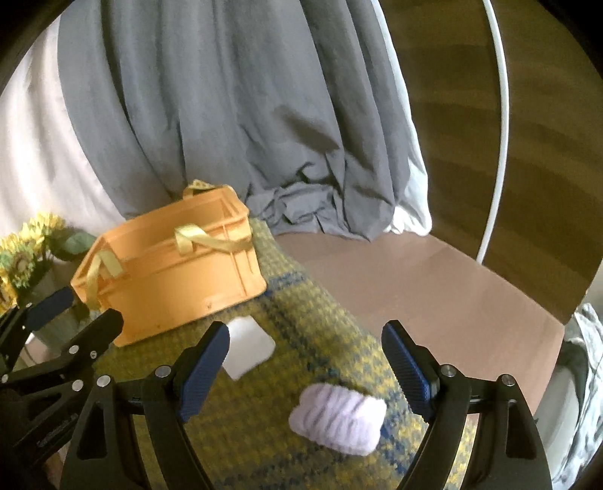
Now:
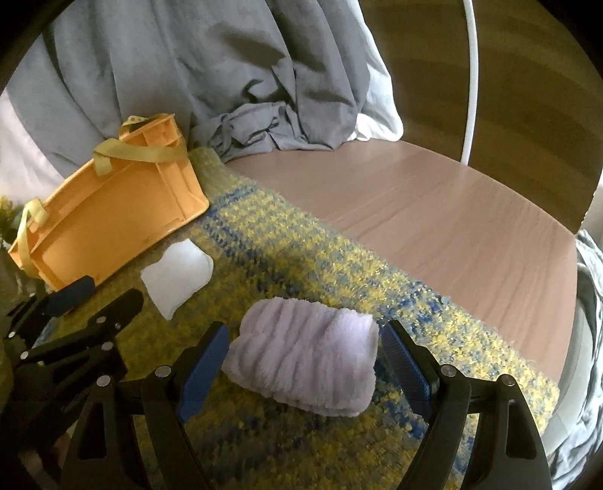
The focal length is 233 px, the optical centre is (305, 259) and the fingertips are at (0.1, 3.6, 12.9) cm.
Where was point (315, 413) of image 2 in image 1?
[340, 451]
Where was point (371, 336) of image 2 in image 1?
[382, 411]
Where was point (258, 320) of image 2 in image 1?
[315, 397]
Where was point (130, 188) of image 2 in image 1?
[203, 264]
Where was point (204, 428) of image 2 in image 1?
[261, 458]
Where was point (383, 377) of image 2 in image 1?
[384, 434]
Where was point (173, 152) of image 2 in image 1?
[245, 244]
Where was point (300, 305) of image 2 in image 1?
[342, 391]
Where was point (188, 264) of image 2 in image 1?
[254, 340]
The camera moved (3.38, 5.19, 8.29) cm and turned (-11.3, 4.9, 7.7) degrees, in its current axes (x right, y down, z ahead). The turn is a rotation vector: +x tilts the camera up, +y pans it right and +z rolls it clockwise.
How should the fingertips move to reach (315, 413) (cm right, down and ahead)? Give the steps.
Match in image 1: (340, 451)
Lens distortion: too large to triangulate
Estimated depth ≈ 11.0 cm
Right of the camera ≈ 0.6 cm
Down from the camera ≈ 8.6 cm
From the fingertips = (right, down, depth) - fingertips = (0.6, 8.6, 11.0) - (0.1, 3.6, 12.9) = (0.5, 5.0, -1.9) cm
Between the fingers? no
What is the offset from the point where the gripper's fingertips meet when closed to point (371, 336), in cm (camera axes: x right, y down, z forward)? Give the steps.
Match in image 1: (382, 411)
Lens distortion: too large to triangulate
Estimated depth ≈ 11.6 cm
Right of the camera ≈ 3.5 cm
Down from the camera ≈ 4.1 cm
From the fingertips = (right, down, depth) - fingertips = (3.5, 4.1, 11.6) - (0.1, 3.6, 12.9) = (3.4, 0.5, -1.3) cm
Between the fingers? maybe
